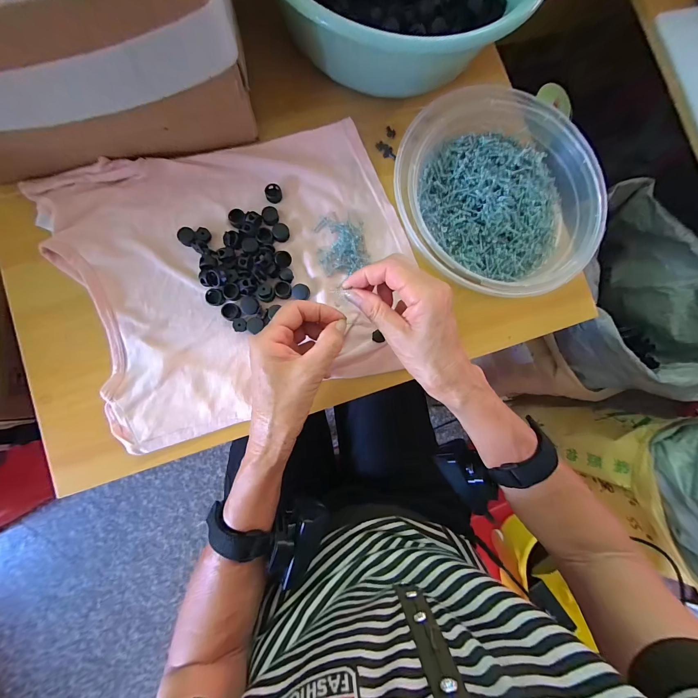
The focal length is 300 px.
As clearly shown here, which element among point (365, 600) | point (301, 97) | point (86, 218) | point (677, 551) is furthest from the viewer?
point (677, 551)

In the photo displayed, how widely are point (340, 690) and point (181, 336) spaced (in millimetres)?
295

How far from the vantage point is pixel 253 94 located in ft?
1.03

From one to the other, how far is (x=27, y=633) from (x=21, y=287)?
92.4 cm

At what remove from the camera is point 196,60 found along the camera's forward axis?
0.759 ft

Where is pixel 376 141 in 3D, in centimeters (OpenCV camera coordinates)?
(3.1, -23.6, 34.2)

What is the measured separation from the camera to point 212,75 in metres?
0.25

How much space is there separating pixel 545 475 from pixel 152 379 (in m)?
0.36

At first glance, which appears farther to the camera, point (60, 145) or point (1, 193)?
point (1, 193)

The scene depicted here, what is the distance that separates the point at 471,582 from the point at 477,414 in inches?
5.19

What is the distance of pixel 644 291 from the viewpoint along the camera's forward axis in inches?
22.42

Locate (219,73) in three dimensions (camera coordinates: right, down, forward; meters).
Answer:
(-0.107, -0.227, 0.248)

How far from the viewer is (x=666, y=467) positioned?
1.603 feet

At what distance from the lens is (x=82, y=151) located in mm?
281

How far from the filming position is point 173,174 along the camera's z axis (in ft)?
1.01

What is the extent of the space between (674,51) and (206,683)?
940 millimetres

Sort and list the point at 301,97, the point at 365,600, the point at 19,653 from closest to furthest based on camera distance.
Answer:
1. the point at 365,600
2. the point at 301,97
3. the point at 19,653

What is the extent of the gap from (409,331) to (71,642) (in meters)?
1.10

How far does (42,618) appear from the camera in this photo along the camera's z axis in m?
0.70

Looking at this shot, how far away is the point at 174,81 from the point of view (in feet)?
0.78

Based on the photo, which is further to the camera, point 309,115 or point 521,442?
point 309,115

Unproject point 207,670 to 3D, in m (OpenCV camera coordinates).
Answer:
(-0.110, 0.251, 0.234)

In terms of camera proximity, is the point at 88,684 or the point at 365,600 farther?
the point at 88,684
